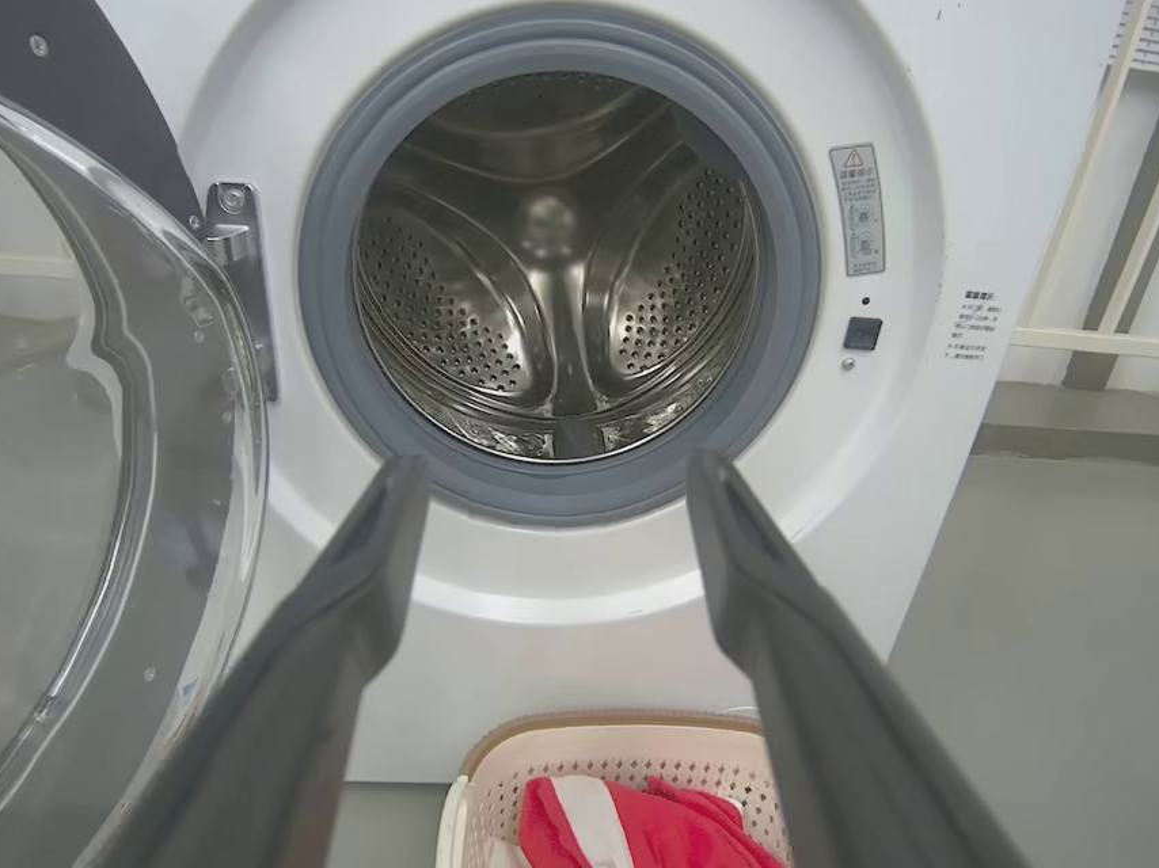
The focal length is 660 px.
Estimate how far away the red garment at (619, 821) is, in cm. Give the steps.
True size ≈ 18.1 cm
Opposite edges: (521, 821), (741, 821)
Size in pixels = 741 − 521 = 220 px
Depth = focal length × true size ÷ size in pixels = 660 × 18.1 ÷ 220 = 54.3 cm
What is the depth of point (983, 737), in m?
0.76
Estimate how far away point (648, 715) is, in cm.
54.8
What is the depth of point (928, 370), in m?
0.42
